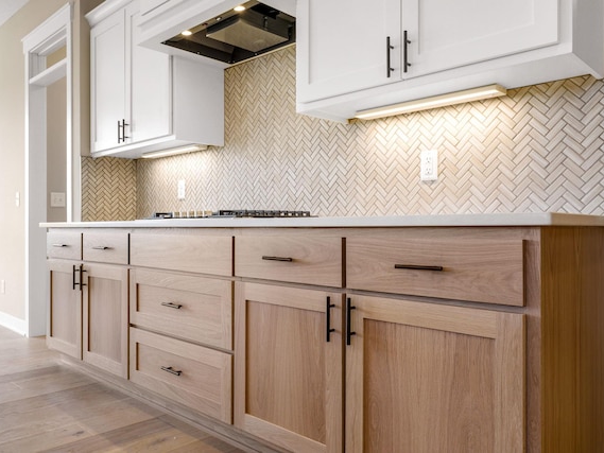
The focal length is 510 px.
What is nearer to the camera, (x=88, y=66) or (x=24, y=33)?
(x=88, y=66)

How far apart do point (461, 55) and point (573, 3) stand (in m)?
0.32

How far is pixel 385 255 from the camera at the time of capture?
1429mm

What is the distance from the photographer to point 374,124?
220cm

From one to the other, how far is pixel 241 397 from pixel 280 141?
1295 millimetres

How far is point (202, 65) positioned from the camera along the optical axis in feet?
9.58

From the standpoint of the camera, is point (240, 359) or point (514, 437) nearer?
point (514, 437)

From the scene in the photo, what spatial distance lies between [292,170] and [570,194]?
129 cm

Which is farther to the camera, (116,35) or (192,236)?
(116,35)

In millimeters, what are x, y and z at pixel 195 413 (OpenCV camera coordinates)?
(-448, 788, 2168)

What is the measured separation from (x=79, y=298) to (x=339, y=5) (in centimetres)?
204

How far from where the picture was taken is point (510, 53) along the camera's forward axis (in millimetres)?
1475

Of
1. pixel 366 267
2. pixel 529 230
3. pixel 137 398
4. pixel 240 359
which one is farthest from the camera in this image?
pixel 137 398

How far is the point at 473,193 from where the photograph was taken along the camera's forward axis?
189 centimetres

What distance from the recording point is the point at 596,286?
1.49m

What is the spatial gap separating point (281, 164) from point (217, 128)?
1.87 feet

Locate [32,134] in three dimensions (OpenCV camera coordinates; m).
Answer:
(-2.15, -0.74, 4.10)

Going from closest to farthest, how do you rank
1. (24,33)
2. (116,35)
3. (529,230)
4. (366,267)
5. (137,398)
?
(529,230) < (366,267) < (137,398) < (116,35) < (24,33)

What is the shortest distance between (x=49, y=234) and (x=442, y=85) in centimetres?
255

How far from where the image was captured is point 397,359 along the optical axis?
55.5 inches

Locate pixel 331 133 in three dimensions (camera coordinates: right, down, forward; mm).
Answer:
(137, -430, 2367)

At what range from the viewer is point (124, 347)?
8.06 ft

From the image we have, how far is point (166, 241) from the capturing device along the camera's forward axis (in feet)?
7.33
